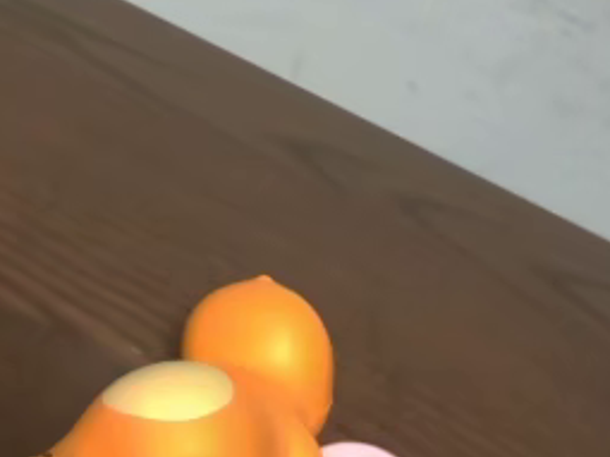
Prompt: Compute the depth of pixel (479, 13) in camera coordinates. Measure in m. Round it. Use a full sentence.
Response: Looking through the camera, pixel (479, 13) is about 0.57 m away.

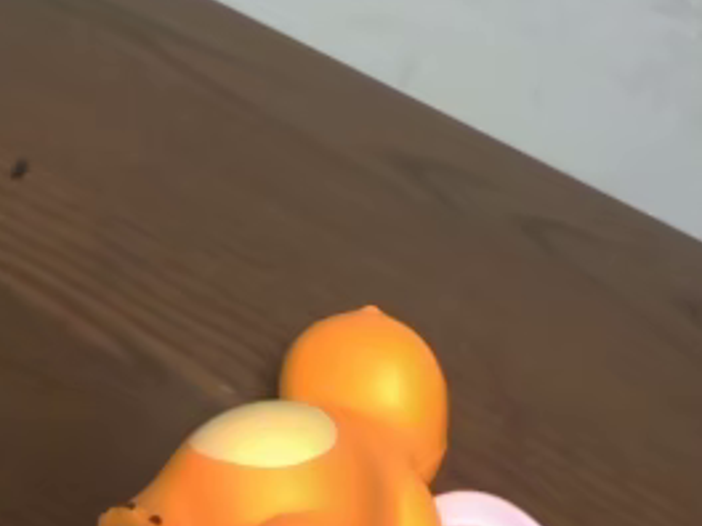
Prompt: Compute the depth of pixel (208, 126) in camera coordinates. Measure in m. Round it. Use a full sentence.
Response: Looking through the camera, pixel (208, 126) is about 0.49 m away.

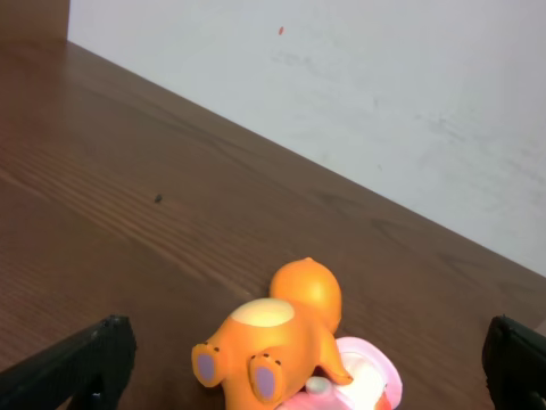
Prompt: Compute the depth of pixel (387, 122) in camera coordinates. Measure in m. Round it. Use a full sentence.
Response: Looking through the camera, pixel (387, 122) is about 0.56 m away.

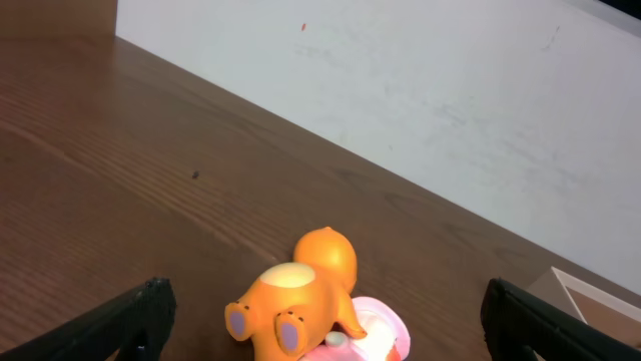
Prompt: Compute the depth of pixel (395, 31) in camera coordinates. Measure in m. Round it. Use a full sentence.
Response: Looking through the camera, pixel (395, 31) is about 0.52 m away.

